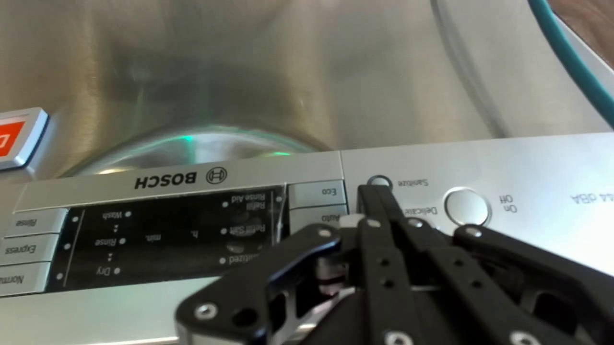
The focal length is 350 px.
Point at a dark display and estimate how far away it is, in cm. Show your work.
Position in the image: (146, 241)
Edges: (56, 250), (278, 227)
Size in pixels = √((278 − 56)² + (250 − 227)²) = 223 px
Physical size ≈ 11.4 cm
Distance from the camera = focal length × physical size ÷ size in pixels = 350 × 11.4 ÷ 223 = 17.9 cm
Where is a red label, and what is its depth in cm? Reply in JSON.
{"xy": [11, 128], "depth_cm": 24.5}
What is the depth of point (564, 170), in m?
0.19
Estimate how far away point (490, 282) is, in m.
0.09
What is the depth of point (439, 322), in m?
0.08
